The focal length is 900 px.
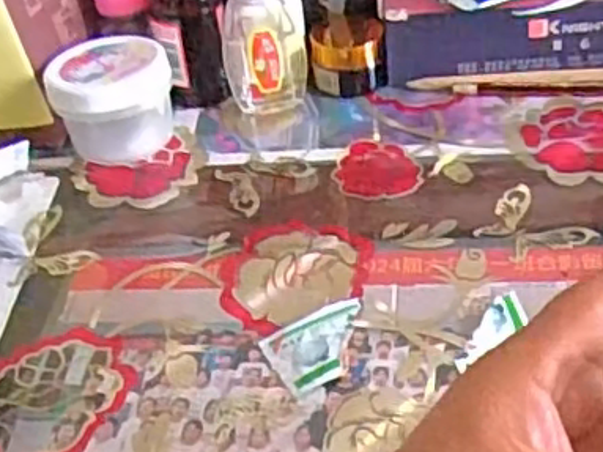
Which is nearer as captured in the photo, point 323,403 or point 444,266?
point 323,403

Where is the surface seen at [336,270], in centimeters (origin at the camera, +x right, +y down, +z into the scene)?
(1.7, 2.2, 43.9)

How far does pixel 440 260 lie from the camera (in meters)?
0.434

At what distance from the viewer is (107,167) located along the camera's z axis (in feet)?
1.696

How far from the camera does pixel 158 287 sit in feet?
1.456

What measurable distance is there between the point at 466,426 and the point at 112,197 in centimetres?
30.8

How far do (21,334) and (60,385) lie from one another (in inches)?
1.60

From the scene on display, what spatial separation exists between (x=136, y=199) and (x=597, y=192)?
24.4 centimetres

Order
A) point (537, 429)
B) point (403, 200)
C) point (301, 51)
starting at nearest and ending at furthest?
1. point (537, 429)
2. point (403, 200)
3. point (301, 51)

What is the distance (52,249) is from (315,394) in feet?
0.570

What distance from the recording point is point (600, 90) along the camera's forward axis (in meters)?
0.525

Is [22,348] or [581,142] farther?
[581,142]

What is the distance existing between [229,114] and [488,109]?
0.508 ft

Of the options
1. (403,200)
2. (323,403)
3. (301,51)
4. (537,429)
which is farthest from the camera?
(301,51)

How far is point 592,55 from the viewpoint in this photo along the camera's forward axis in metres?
0.532

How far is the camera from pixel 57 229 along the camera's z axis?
0.482m

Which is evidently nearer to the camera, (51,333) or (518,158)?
(51,333)

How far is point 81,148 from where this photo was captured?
0.524m

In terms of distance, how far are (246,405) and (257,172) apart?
16.1cm

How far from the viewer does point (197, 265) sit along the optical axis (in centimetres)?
45.2

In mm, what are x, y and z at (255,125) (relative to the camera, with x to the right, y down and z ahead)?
(-27, -60, 542)

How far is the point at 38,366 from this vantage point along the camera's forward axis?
1.359 ft

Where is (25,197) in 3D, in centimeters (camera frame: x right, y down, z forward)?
(-15.1, -1.5, 50.8)
